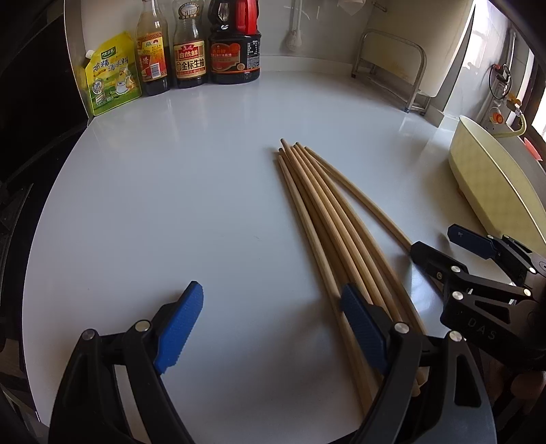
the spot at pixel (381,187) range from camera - 19 centimetres
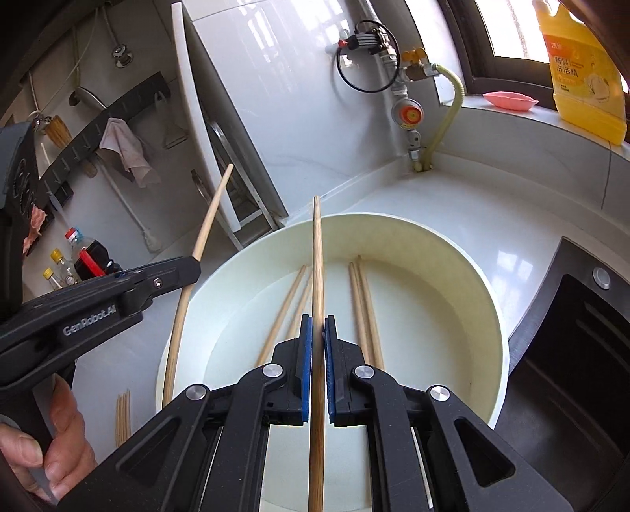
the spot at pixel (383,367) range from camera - 17 centimetres
